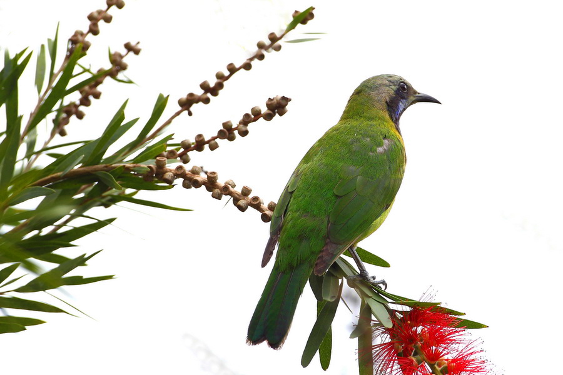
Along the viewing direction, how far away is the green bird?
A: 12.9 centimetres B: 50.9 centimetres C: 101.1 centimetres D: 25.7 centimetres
B
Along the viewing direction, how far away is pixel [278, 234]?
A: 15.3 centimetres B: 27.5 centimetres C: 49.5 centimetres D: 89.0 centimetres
C
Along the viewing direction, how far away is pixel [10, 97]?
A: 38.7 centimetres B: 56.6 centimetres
A
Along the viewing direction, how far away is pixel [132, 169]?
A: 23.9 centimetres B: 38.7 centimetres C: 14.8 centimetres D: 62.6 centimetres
B
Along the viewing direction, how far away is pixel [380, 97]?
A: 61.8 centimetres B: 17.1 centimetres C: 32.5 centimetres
A
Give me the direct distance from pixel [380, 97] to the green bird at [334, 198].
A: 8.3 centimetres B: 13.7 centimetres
B
